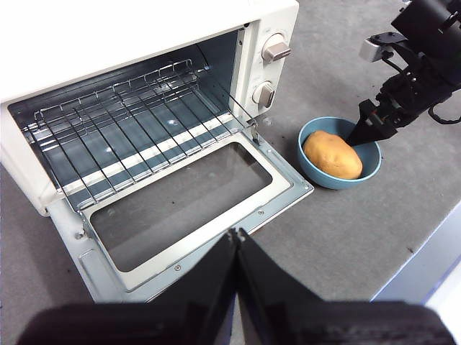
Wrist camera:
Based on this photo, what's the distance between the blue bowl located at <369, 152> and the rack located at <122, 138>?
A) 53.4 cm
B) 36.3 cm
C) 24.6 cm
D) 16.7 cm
B
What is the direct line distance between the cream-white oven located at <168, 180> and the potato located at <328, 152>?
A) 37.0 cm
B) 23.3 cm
B
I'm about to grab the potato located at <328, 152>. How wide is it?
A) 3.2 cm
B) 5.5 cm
B
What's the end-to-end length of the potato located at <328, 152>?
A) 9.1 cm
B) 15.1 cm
A
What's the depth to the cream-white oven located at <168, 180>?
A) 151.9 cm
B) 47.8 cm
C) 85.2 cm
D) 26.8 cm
B
